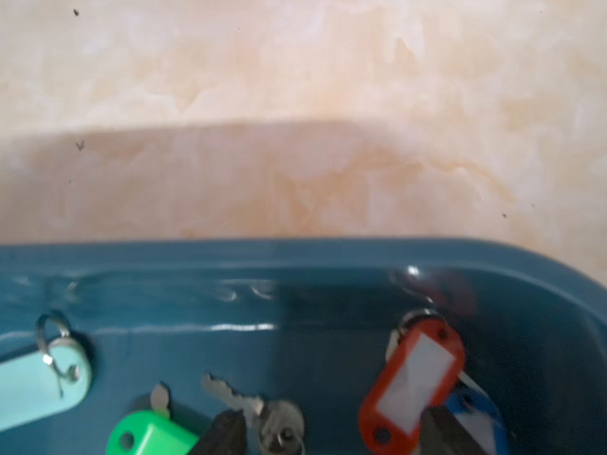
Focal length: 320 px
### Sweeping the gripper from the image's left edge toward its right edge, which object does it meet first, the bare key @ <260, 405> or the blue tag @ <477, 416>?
the bare key

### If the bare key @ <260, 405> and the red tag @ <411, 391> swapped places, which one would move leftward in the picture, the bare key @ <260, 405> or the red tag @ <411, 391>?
the red tag

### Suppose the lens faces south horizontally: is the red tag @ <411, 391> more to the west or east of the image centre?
west

